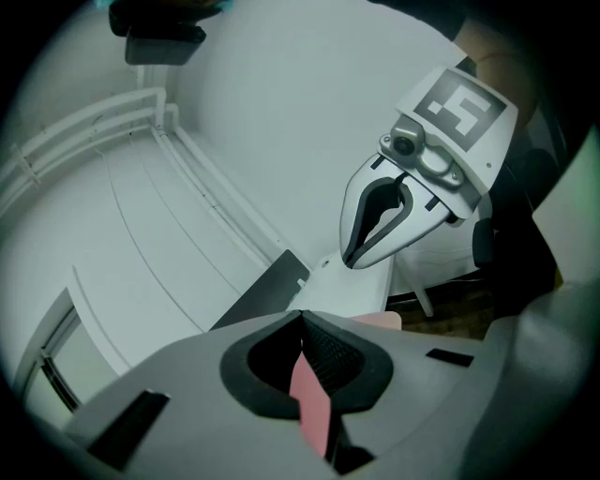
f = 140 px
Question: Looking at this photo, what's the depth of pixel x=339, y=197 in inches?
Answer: 28.2 in

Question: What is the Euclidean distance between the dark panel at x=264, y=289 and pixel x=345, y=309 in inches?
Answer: 17.0 in

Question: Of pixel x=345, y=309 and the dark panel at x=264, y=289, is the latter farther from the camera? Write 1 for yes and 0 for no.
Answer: 1

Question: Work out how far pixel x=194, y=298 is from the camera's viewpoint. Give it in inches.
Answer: 25.3 in

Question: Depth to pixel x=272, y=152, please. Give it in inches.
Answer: 30.0 in

